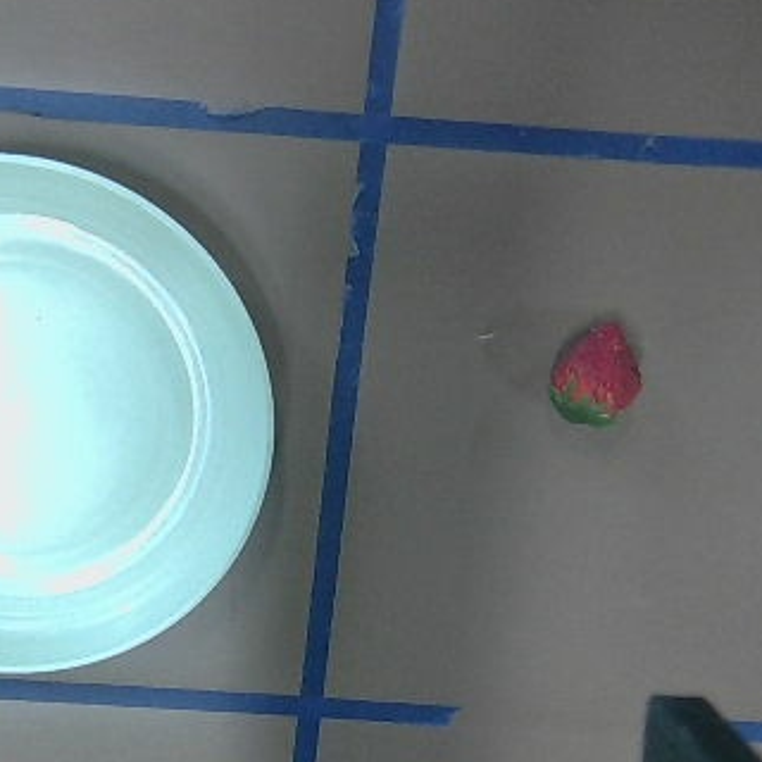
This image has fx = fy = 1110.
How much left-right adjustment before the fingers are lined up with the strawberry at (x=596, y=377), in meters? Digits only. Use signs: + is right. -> 0.117
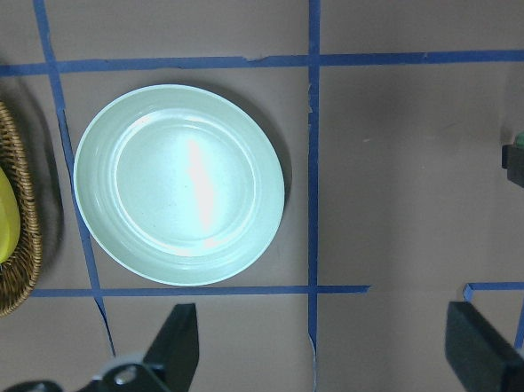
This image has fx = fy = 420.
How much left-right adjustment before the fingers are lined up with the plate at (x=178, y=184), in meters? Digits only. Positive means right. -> -0.127
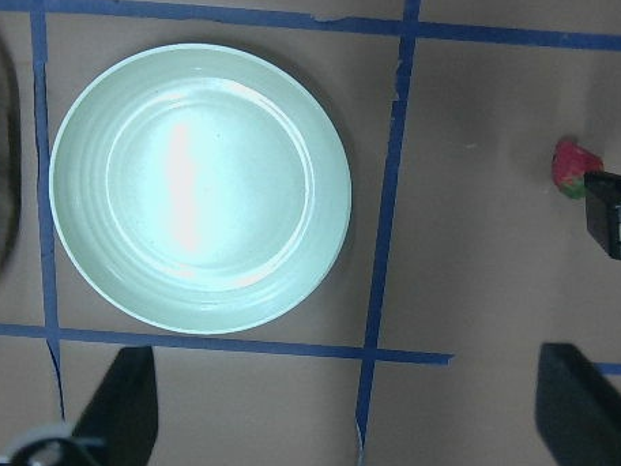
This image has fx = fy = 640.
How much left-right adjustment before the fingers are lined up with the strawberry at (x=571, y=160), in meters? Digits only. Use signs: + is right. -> 0.158
